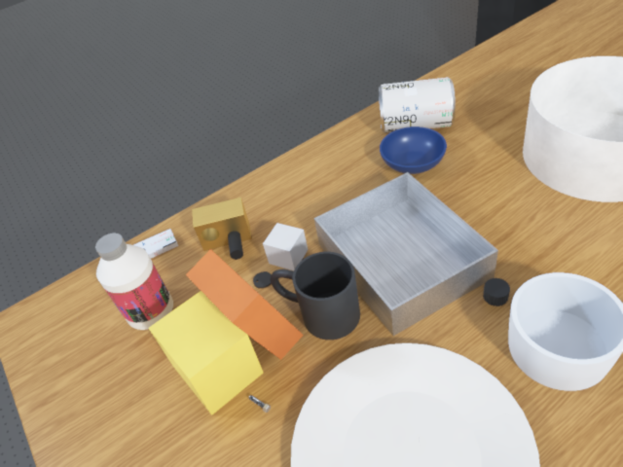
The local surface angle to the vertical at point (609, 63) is 1 degree.
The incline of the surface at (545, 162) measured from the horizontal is 89 degrees.
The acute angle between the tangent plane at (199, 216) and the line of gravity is 90 degrees.
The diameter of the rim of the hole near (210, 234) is 1in.
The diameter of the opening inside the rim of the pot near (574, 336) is 4in.
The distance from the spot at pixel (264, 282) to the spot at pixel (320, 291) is 3in.
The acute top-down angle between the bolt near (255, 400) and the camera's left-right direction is 36 degrees.
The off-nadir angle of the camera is 44 degrees.
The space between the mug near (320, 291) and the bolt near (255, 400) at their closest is 4in.
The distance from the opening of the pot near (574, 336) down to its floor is 2in.
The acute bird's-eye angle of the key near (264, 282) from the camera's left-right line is 14 degrees.
